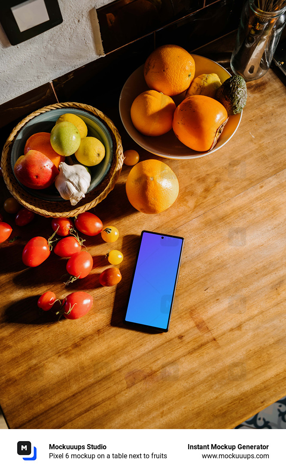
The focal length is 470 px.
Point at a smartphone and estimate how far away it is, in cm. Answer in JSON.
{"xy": [154, 281], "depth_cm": 83.2}
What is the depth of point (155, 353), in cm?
80.7
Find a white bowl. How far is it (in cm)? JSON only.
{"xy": [170, 138], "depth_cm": 85.8}
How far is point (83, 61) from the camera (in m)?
0.828
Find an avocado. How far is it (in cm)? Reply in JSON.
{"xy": [232, 94], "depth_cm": 79.8}
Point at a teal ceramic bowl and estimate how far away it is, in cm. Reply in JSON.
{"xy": [47, 127], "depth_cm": 83.0}
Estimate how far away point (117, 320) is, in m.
0.822
